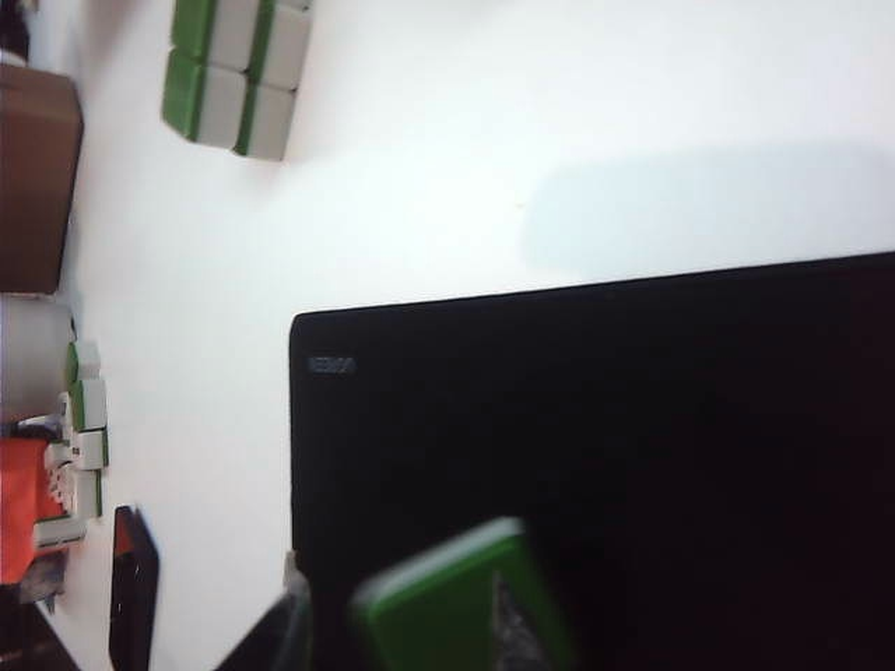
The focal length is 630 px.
To line the gripper up with the phone at (134, 558), it needs to move 9.0 in to the left.
In this image, the depth of the phone at (134, 558) is roughly 18.2 in.
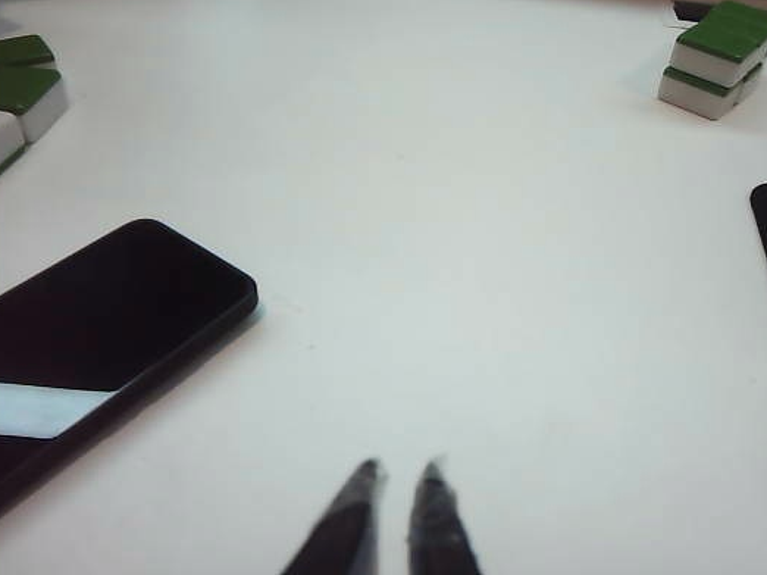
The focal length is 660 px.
To line the gripper up with the green-backed tile at (25, 49), it needs to move 9.6 in to the left.
In this image, the depth of the green-backed tile at (25, 49) is roughly 15.0 in.
